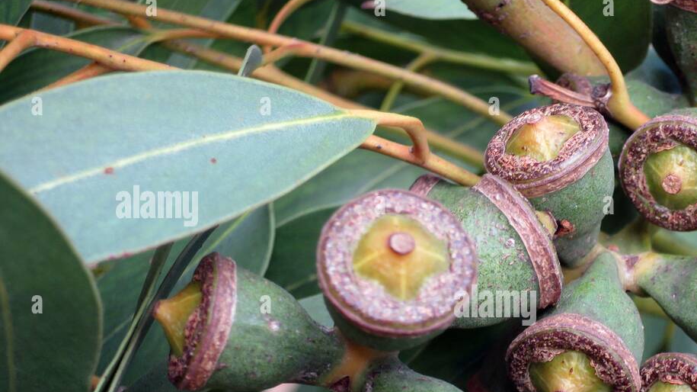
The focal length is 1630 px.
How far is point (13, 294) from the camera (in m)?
0.17
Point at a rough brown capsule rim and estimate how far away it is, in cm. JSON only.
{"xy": [372, 292], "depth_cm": 17.3}
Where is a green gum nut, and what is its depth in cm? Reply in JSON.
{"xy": [244, 334], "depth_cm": 17.9}
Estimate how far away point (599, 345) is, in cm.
18.4
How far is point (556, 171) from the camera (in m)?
0.19
